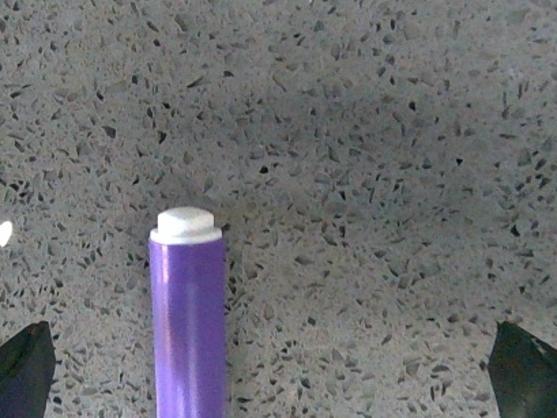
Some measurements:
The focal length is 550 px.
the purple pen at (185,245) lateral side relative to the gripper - Left
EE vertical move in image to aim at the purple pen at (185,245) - Up
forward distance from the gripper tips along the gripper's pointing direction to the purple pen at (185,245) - 1.8 cm
